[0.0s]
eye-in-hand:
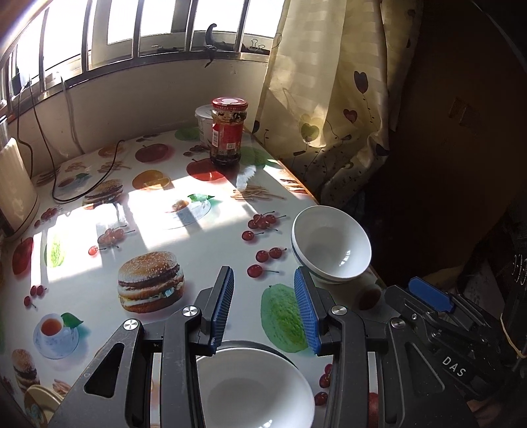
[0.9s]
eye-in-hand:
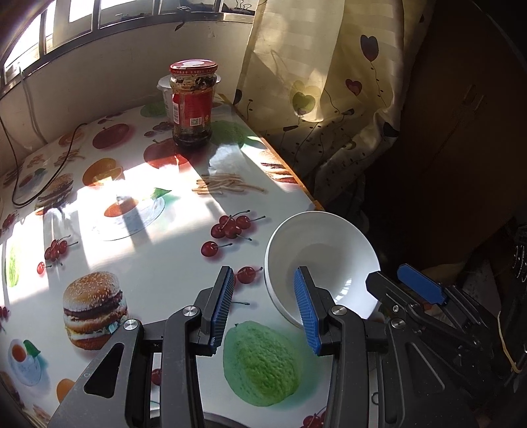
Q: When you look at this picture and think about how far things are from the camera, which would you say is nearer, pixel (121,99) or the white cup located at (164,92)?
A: white cup located at (164,92)
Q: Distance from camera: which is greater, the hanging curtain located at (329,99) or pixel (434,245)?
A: pixel (434,245)
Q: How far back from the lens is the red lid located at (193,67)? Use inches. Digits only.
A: 7.4
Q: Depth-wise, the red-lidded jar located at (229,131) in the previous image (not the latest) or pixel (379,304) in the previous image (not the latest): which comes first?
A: pixel (379,304) in the previous image (not the latest)
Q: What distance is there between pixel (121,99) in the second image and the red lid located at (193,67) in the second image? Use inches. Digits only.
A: 11.5
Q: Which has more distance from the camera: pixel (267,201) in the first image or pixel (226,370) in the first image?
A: pixel (267,201) in the first image
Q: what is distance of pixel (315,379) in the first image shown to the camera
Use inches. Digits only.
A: 6.8
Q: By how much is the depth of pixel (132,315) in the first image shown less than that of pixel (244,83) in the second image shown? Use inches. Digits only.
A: 7.5
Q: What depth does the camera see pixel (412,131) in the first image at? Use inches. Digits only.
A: 25.0
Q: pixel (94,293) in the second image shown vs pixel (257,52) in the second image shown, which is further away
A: pixel (257,52) in the second image shown
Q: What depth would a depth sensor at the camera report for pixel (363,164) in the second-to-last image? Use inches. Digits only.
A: 20.0
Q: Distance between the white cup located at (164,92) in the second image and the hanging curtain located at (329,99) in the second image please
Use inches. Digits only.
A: 13.4
